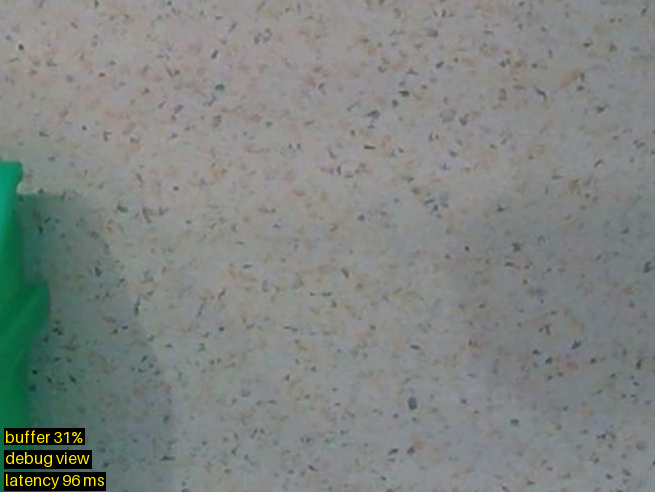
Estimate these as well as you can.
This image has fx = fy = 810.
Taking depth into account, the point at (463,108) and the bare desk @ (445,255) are 52 mm apart.
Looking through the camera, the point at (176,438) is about 313 mm away.
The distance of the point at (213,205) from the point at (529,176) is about 109 mm.
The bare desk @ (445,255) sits 296 mm from the camera.
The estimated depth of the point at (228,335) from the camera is 301 mm.
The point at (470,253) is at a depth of 297 mm.
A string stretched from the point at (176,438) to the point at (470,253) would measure 131 mm.
